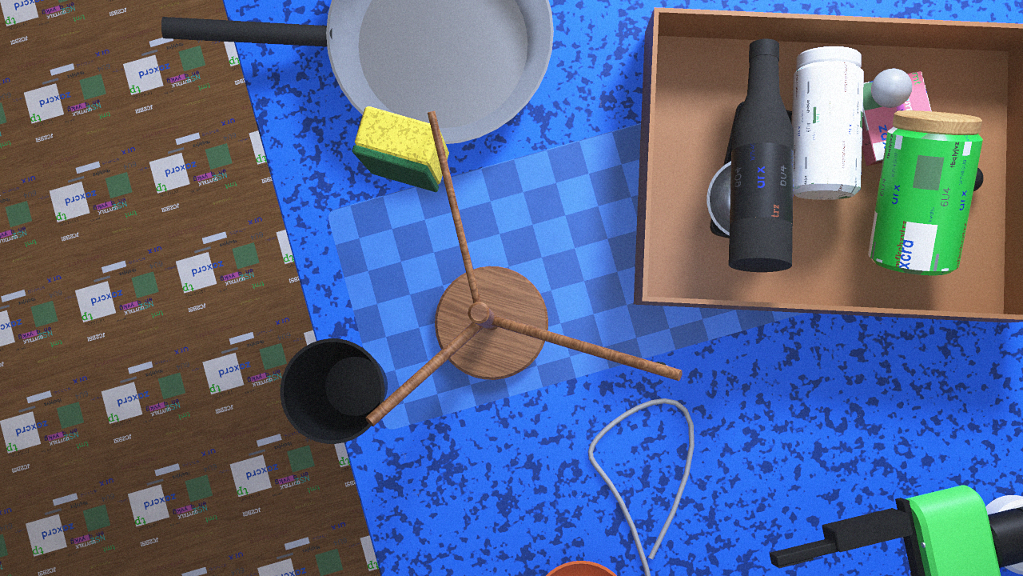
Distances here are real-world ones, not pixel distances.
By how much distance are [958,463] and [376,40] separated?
775 millimetres

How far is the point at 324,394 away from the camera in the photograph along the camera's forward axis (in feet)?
2.987

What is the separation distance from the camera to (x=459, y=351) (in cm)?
100.7

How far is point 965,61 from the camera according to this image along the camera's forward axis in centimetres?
103.1

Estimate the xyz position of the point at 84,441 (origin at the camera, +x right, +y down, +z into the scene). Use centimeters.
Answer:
(-85.6, 30.7, 189.7)

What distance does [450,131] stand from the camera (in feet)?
3.345

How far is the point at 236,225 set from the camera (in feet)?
6.300

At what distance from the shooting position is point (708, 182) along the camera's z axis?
1027 millimetres

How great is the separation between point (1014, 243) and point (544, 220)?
49.6 cm

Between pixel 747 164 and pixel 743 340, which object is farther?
pixel 743 340

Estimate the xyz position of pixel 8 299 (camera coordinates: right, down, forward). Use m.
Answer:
(-1.018, 0.023, 1.916)

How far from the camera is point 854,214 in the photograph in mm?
1022

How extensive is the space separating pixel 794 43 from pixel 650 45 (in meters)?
0.172

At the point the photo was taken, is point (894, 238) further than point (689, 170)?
No

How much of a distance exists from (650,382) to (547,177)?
248 millimetres

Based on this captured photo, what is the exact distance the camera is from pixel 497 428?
3.333 feet

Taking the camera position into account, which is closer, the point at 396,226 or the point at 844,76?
the point at 844,76
